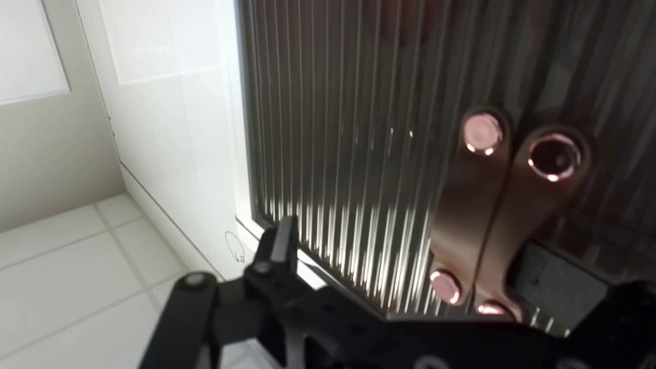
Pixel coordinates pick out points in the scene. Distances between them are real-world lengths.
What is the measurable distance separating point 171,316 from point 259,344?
0.104 ft

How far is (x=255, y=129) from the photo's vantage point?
0.279 metres

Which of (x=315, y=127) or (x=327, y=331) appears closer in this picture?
(x=327, y=331)

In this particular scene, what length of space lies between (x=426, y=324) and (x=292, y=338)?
34 millimetres

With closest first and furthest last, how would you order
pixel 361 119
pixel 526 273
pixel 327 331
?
pixel 327 331
pixel 526 273
pixel 361 119

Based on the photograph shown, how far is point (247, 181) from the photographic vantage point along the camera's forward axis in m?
0.310

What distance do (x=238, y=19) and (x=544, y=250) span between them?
22.1 centimetres

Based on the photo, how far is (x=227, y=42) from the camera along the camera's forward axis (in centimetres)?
26.4

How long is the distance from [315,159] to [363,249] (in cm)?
6.4

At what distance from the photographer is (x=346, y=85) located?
0.651ft

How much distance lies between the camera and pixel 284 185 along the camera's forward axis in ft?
0.898

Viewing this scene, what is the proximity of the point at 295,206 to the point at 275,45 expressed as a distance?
0.109 meters

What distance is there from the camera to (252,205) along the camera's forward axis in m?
0.316

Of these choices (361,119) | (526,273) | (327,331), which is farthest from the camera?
(361,119)

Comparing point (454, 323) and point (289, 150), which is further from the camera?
point (289, 150)

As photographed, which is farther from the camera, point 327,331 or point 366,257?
point 366,257

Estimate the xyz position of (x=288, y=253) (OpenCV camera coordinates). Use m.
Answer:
(-0.014, 0.023, 0.127)

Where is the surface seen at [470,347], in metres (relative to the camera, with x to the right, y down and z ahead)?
(0.033, 0.038, 0.088)

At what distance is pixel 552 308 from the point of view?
5.14 inches

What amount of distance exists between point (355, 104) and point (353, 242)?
0.087 metres

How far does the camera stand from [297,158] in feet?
0.824

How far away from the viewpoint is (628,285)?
4.56 inches

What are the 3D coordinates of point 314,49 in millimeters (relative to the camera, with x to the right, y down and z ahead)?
(-8, -75, 207)
